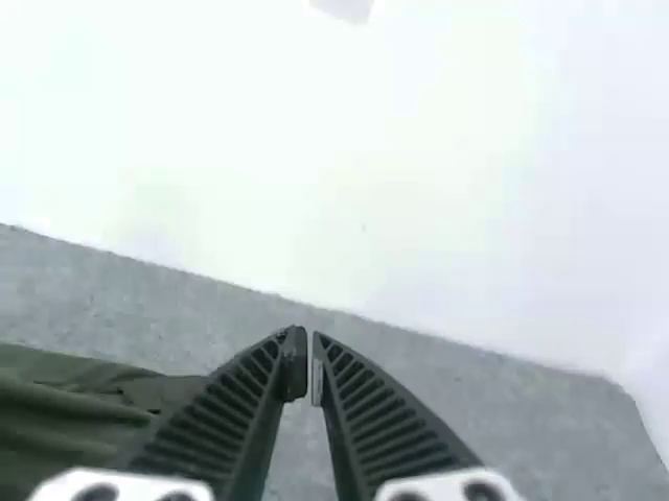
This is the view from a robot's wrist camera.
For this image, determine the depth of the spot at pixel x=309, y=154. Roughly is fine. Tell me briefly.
About 51 centimetres.
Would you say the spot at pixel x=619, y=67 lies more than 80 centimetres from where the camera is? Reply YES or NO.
NO
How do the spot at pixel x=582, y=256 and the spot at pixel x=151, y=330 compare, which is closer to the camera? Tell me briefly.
The spot at pixel x=151, y=330, it seems.
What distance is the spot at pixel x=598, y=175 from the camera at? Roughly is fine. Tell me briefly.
I'd say 51 centimetres.
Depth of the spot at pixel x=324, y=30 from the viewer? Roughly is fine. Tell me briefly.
It's about 44 centimetres away.
